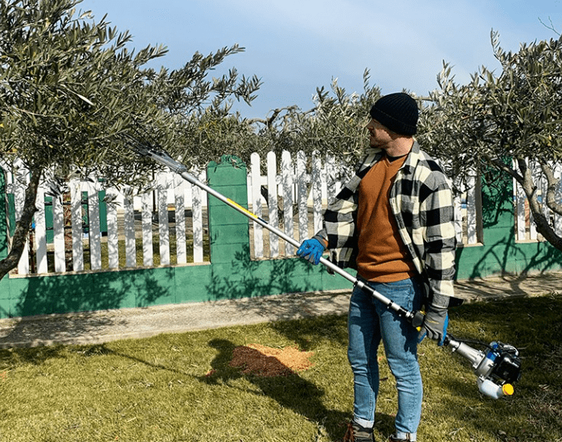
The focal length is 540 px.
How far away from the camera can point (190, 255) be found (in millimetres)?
10867

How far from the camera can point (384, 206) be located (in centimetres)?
326

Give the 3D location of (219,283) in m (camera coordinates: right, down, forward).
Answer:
(-0.89, 0.89, 7.71)

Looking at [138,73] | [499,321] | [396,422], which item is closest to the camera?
[396,422]

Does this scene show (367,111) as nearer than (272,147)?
Yes

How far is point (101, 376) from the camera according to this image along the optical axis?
486 cm

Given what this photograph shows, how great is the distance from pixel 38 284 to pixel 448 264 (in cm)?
578

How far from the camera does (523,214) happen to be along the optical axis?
8.87m

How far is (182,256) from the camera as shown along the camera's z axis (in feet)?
25.5

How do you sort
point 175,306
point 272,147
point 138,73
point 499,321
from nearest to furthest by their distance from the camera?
point 138,73
point 499,321
point 175,306
point 272,147

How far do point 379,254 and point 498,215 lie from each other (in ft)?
19.8

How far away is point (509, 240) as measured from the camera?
868 centimetres

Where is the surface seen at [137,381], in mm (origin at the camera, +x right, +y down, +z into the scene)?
(-1256, 1408, 4727)

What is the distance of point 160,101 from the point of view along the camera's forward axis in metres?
4.81

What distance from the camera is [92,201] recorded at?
289 inches

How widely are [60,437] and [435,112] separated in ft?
17.0

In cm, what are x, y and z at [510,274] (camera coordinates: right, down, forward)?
(371, 87, 873)

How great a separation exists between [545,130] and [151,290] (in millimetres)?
5266

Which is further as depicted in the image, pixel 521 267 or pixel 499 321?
pixel 521 267

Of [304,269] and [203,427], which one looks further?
[304,269]

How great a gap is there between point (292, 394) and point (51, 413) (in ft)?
6.15

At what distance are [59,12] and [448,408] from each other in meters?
3.97

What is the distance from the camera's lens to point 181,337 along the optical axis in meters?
5.98
